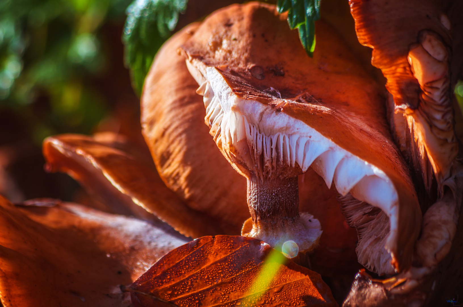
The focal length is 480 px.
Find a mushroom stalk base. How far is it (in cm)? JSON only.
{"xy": [279, 215], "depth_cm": 11.7}
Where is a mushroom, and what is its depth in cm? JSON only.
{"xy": [207, 162], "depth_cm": 13.2}
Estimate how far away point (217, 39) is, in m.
0.135
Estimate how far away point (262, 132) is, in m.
0.105
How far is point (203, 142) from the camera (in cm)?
13.3
